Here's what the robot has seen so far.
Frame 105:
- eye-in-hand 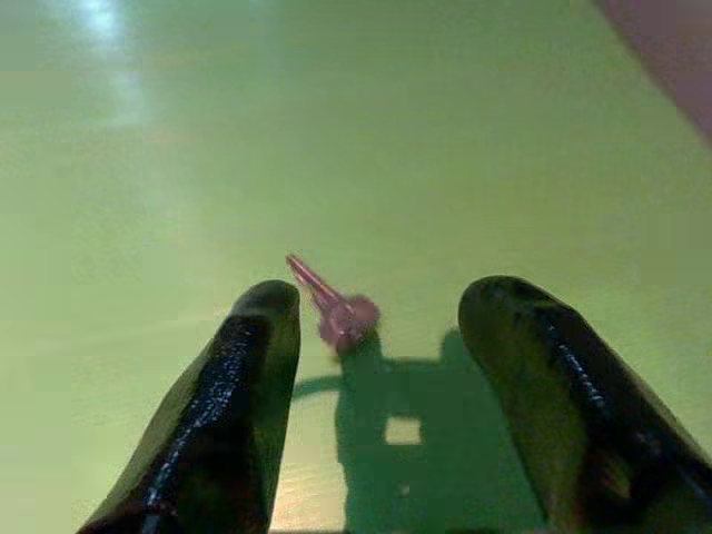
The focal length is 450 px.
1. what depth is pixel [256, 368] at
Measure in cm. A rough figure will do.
7 cm
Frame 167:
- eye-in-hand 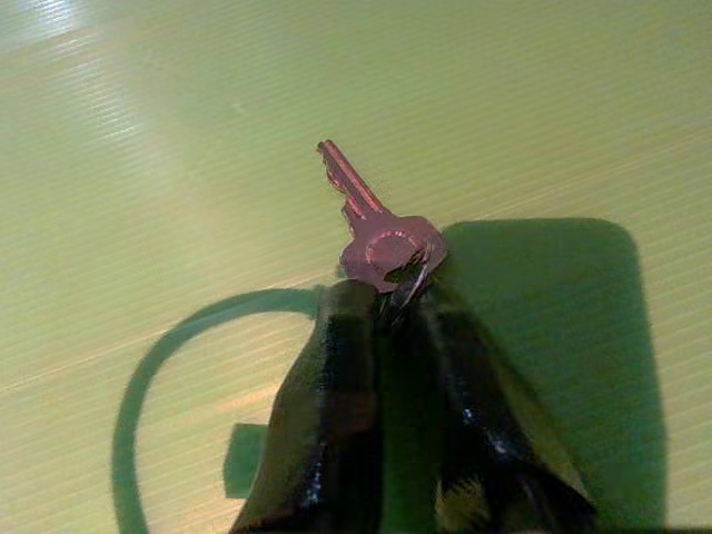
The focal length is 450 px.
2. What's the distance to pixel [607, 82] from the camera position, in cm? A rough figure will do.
13 cm
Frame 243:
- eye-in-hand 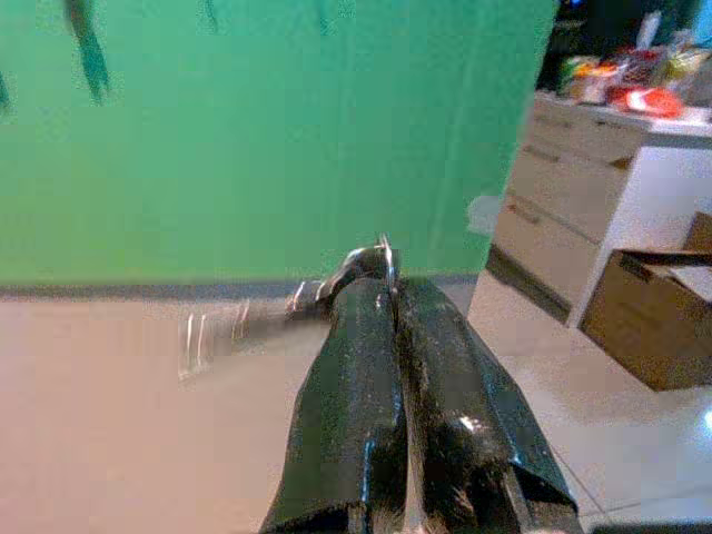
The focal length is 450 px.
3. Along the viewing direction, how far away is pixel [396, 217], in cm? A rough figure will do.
45 cm
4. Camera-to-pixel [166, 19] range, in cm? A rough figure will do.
33 cm
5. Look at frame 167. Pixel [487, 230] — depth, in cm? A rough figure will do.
11 cm
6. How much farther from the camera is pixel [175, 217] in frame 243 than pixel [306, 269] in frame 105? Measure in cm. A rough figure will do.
23 cm
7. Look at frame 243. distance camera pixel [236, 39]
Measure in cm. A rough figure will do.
35 cm
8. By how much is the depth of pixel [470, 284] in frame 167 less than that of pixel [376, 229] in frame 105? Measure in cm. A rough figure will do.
8 cm
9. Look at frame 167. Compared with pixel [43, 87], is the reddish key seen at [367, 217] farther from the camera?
No
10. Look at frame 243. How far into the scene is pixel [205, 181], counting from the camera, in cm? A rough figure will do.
40 cm
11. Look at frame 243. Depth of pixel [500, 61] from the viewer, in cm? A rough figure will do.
40 cm
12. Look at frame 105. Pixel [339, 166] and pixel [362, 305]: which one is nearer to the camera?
Pixel [362, 305]
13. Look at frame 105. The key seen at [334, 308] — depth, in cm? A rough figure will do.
17 cm
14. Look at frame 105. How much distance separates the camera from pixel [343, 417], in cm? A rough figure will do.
15 cm
